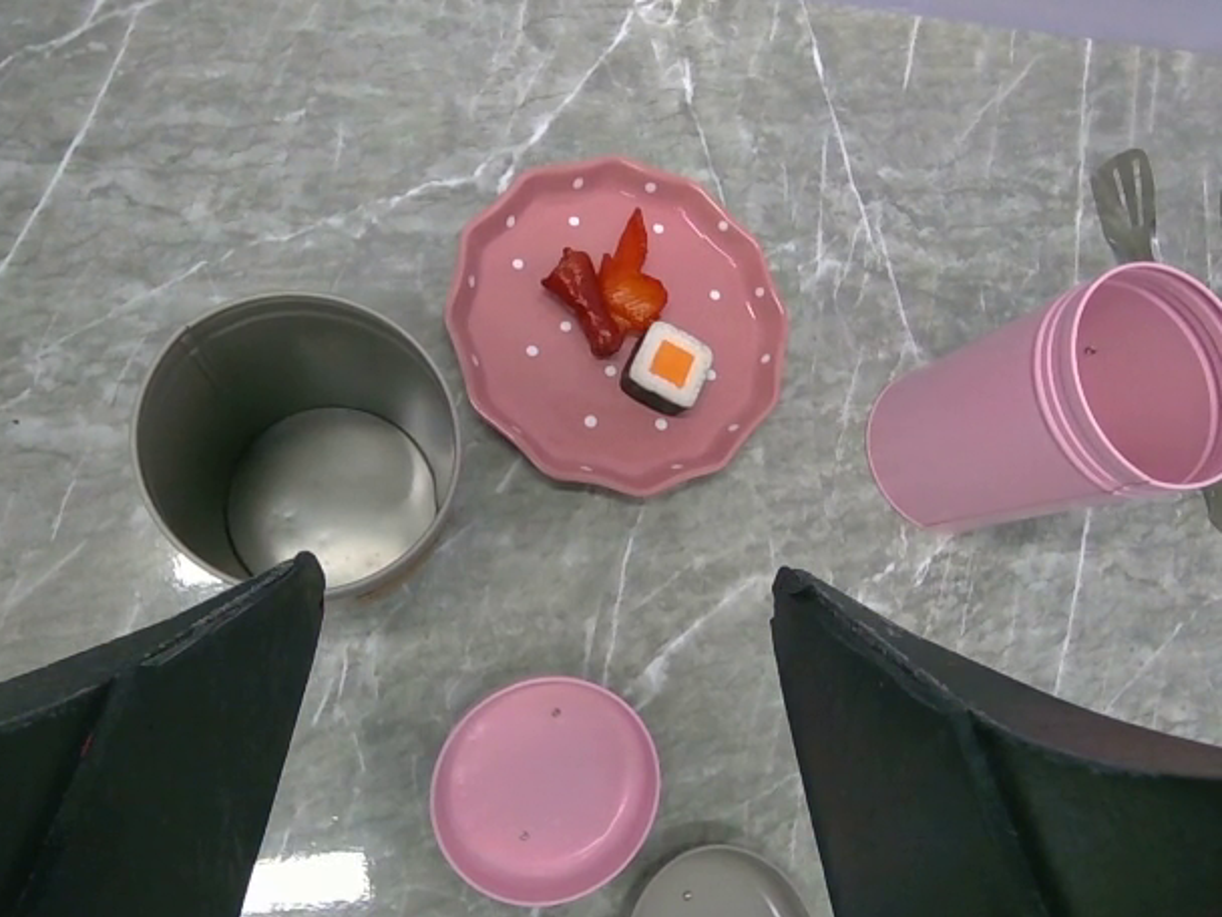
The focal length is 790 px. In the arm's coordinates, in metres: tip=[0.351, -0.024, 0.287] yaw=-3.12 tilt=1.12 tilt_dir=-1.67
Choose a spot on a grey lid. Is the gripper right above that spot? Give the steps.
Grey lid: pixel (720, 903)
Spot straight below the gripper: (443, 636)
Error right in the picture ≈ 0.150 m
Error up in the picture ≈ -0.136 m
Picture right, in the arm's axes = (cos(yaw), sin(yaw)) = (cos(-3.12), sin(-3.12)) = (-1.000, -0.022)
Picture up, in the arm's axes = (-sin(yaw), cos(yaw)) = (0.022, -1.000)
Move = error right × picture right + error up × picture up = 0.150 × (-1.000, -0.022) + (-0.136) × (0.022, -1.000) = (-0.153, 0.133) m
New position = tip + move = (0.351, -0.024) + (-0.153, 0.133) = (0.198, 0.109) m
Distance to move = √((-0.153)² + 0.133²) = 0.203 m
Lined up (within 0.02 m)? 0.203 ≥ 0.02, so no
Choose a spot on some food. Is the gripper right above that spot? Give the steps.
Food: pixel (670, 362)
Spot straight below the gripper: (443, 636)
Error right in the picture ≈ 0.113 m
Error up in the picture ≈ 0.148 m
Picture right, in the arm's axes = (cos(yaw), sin(yaw)) = (cos(-3.12), sin(-3.12)) = (-1.000, -0.022)
Picture up, in the arm's axes = (-sin(yaw), cos(yaw)) = (0.022, -1.000)
Move = error right × picture right + error up × picture up = 0.113 × (-1.000, -0.022) + 0.148 × (0.022, -1.000) = (-0.110, -0.150) m
New position = tip + move = (0.351, -0.024) + (-0.110, -0.150) = (0.241, -0.174) m
Distance to move = √((-0.110)² + (-0.150)²) = 0.186 m
Lined up (within 0.02 m)? 0.186 ≥ 0.02, so no
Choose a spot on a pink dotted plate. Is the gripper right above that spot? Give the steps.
Pink dotted plate: pixel (531, 373)
Spot straight below the gripper: (443, 636)
Error right in the picture ≈ 0.040 m
Error up in the picture ≈ 0.143 m
Picture right, in the arm's axes = (cos(yaw), sin(yaw)) = (cos(-3.12), sin(-3.12)) = (-1.000, -0.022)
Picture up, in the arm's axes = (-sin(yaw), cos(yaw)) = (0.022, -1.000)
Move = error right × picture right + error up × picture up = 0.040 × (-1.000, -0.022) + 0.143 × (0.022, -1.000) = (-0.037, -0.144) m
New position = tip + move = (0.351, -0.024) + (-0.037, -0.144) = (0.314, -0.168) m
Distance to move = √((-0.037)² + (-0.144)²) = 0.149 m
Lined up (within 0.02 m)? 0.149 ≥ 0.02, so no
